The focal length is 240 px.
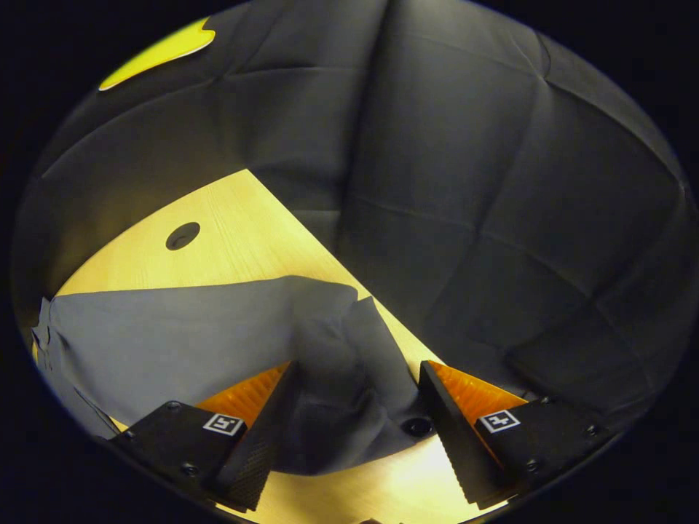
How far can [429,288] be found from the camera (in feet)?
1.753

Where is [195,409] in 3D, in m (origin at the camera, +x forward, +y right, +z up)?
(0.064, -0.067, -0.071)

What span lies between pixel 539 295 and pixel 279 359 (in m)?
0.528

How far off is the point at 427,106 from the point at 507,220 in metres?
0.273

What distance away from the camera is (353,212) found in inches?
20.43

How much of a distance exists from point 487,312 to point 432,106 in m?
0.523

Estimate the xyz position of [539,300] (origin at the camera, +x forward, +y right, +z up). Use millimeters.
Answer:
(394, 430, -97)

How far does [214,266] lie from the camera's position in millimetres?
241

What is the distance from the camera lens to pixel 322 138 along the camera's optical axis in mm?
404

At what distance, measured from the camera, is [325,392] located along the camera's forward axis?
0.141 meters

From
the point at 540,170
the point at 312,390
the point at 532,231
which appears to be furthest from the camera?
the point at 532,231

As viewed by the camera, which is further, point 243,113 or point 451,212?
point 451,212

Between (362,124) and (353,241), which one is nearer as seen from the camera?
(362,124)

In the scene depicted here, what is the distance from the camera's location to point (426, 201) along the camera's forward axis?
0.411 m

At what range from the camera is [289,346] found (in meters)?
0.169

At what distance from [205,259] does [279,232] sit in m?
0.102

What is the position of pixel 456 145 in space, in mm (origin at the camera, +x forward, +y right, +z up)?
(322, 181, 226)

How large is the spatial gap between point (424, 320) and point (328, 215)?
405 millimetres

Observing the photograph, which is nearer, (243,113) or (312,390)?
(312,390)

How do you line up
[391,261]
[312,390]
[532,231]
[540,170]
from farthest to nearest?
1. [391,261]
2. [532,231]
3. [540,170]
4. [312,390]

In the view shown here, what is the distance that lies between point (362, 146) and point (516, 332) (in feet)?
2.034

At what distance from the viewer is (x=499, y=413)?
0.061 m

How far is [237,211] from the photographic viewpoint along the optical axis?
315 millimetres
